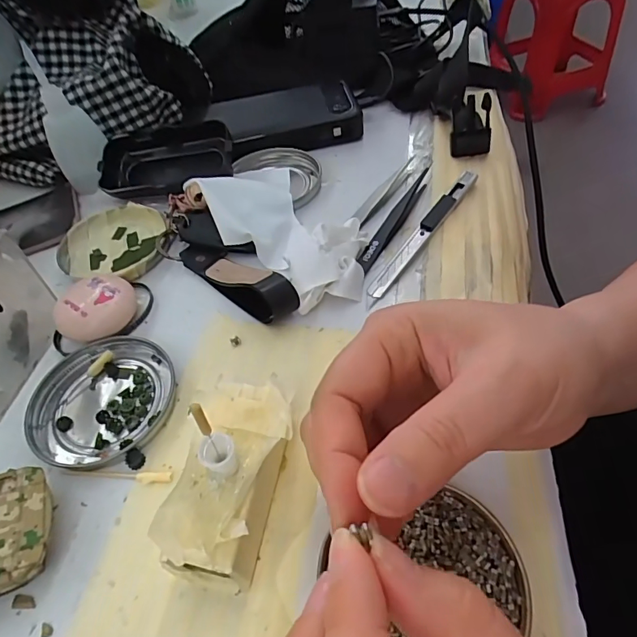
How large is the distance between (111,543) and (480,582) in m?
0.16

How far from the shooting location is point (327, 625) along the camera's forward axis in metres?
0.10

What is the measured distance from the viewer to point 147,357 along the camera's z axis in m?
0.28

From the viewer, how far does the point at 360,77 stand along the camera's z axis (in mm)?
453

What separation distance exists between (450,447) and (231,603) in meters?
0.13

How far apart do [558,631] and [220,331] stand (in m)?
0.22

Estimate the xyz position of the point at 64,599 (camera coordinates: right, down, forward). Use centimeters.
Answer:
(-11.0, 12.2, 19.8)

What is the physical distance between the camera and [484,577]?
17.9cm

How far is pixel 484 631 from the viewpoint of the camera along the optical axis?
0.340 ft

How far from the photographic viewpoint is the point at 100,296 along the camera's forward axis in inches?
10.96

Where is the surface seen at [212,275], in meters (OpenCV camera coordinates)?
(-0.070, -0.028, 0.304)

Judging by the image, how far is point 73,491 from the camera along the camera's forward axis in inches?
8.88

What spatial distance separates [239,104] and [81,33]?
14.4 cm

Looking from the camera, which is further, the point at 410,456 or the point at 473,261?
the point at 473,261

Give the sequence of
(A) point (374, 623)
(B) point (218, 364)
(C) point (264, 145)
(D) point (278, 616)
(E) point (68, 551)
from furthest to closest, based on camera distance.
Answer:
(C) point (264, 145) → (B) point (218, 364) → (E) point (68, 551) → (D) point (278, 616) → (A) point (374, 623)

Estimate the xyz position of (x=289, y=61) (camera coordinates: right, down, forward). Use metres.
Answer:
(-0.030, -0.272, 0.484)

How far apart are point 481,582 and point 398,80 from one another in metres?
0.40

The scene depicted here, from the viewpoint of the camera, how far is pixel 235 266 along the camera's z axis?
11.93 inches

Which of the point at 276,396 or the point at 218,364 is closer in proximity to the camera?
the point at 276,396

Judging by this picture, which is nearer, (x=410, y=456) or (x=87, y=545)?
(x=410, y=456)

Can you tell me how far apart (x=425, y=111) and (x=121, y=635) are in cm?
43.7

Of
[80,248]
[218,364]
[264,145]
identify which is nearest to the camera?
[218,364]

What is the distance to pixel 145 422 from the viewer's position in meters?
0.24
